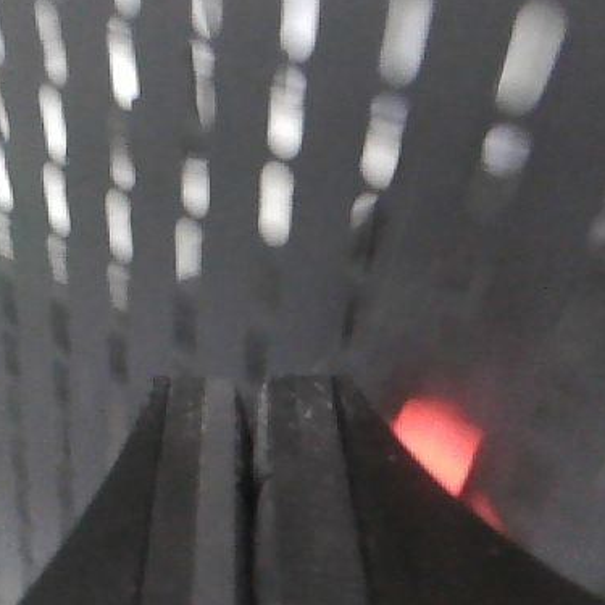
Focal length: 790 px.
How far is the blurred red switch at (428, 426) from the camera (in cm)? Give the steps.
Actual span ~ 1.7 cm
Opposite edges: (405, 402), (472, 470)
Apparent span = sqrt((472 - 405)**2 + (470 - 402)**2) = 95 px
Depth = focal length * actual span / apparent span = 790 * 1.7 / 95 = 14.1 cm
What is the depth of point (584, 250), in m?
0.117
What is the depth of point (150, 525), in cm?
7.5
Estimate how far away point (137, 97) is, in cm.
14.8
